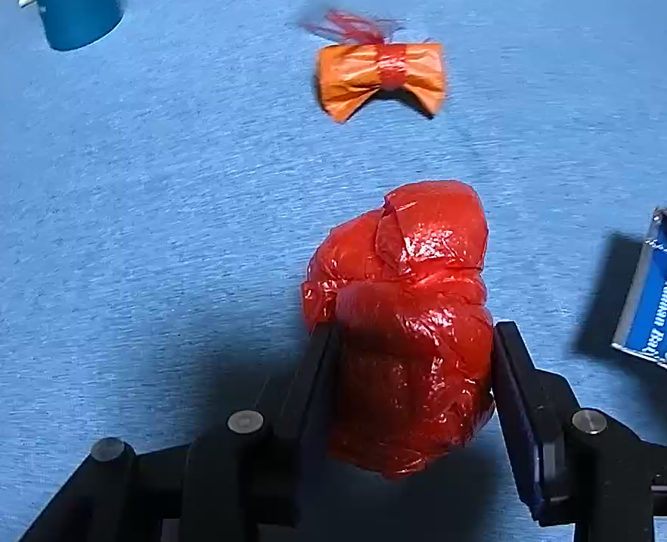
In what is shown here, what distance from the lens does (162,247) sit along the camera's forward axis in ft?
0.631

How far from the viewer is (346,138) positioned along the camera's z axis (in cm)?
22.5

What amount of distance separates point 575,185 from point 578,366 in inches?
3.88

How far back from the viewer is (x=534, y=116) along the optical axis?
236 millimetres

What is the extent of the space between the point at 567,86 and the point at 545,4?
0.125 meters

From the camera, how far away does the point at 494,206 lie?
0.203 meters

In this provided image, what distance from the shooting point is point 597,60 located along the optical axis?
0.889 feet

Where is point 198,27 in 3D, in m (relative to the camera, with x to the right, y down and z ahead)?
(-0.099, -0.162, 0.279)

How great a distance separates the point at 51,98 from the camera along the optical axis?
245mm

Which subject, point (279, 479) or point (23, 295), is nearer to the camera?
point (279, 479)

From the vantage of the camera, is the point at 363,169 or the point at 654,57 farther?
the point at 654,57

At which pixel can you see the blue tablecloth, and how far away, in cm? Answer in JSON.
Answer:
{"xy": [108, 228], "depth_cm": 19.7}

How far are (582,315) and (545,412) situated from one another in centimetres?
11.7

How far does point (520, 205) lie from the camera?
0.203 m

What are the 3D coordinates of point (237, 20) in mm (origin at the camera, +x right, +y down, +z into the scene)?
(-73, -168, 284)

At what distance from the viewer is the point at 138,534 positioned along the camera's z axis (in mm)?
64

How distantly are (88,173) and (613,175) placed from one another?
0.279 m

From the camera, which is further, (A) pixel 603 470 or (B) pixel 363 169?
(B) pixel 363 169
